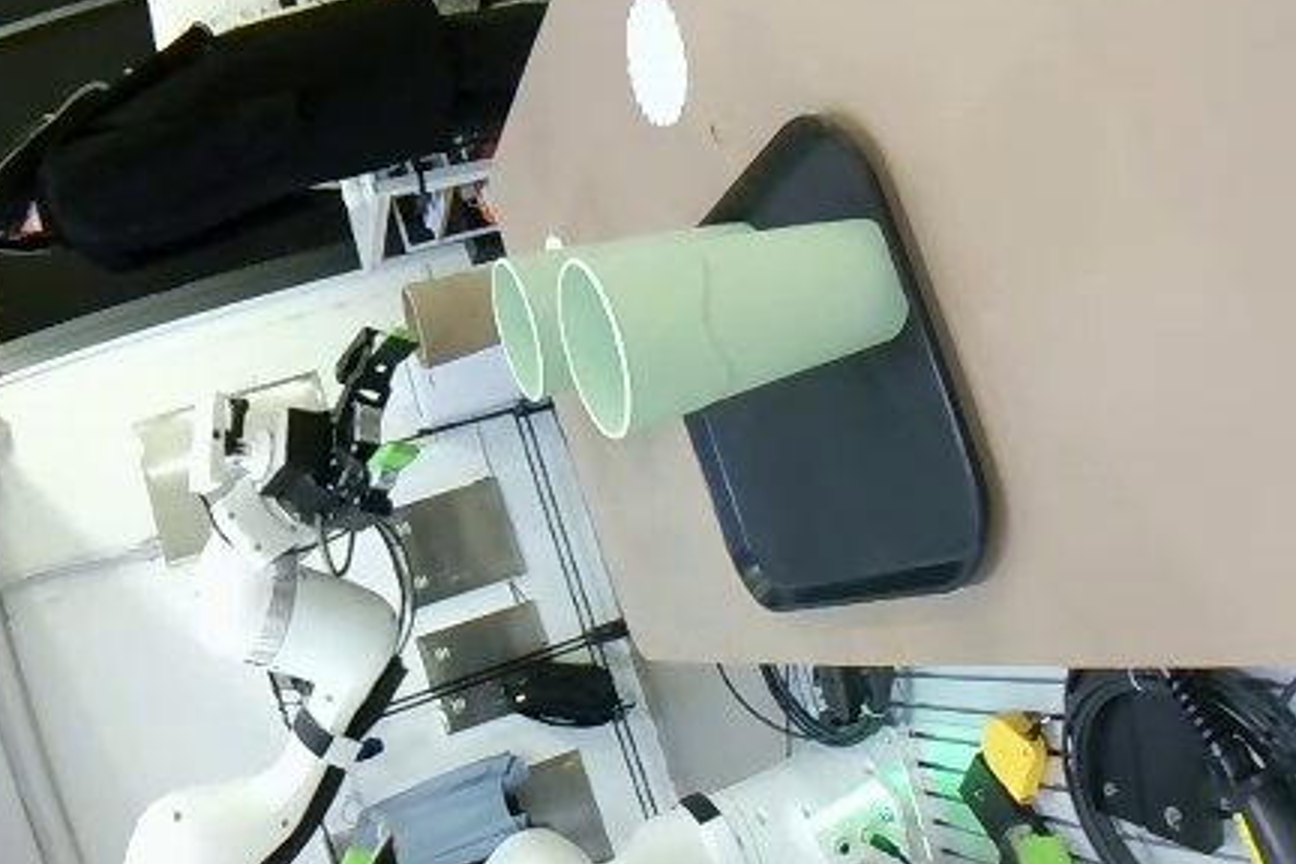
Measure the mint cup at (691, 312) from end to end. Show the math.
True size ≈ 16.8 cm
Edge pixels: (568, 357), (883, 243)
Size in the image = √((883 - 568)² + (357 - 243)²) = 335 px
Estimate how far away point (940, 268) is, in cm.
49.7
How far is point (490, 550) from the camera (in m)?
4.20
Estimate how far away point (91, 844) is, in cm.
358.1
